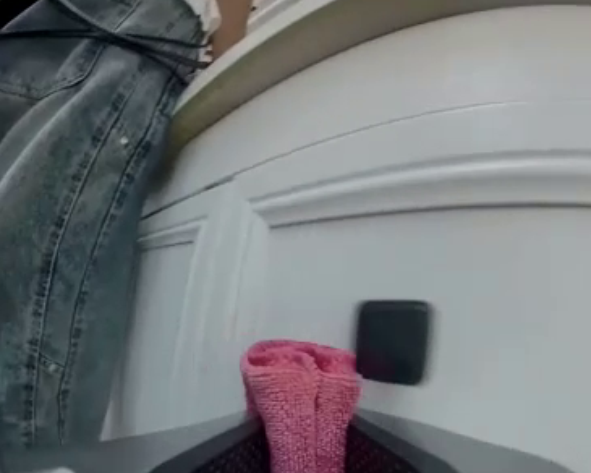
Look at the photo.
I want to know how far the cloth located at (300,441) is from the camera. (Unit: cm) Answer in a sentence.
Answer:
It's 6.6 centimetres away.
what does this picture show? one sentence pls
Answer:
A gripper's view of a pink cloth in front of a white cabinet, with a person in jeans standing at the left.
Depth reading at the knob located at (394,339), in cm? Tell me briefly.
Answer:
Depth: 7.6 centimetres.
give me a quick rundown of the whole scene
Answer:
A pink cloth sticks up at the bottom of the view, between the dark gripper jaws. Behind it is a white panelled cabinet front with a black square knob, under a pale countertop edge. Someone in faded blue jeans is standing on the left, with dark cables hanging near them at the top.
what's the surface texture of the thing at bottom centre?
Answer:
Nubby, like terry
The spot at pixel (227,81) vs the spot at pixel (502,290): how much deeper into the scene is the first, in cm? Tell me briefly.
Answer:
Close to 15.8 centimetres.
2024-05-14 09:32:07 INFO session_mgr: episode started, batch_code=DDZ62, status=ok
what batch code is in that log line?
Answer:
The batch code is DDZ62.
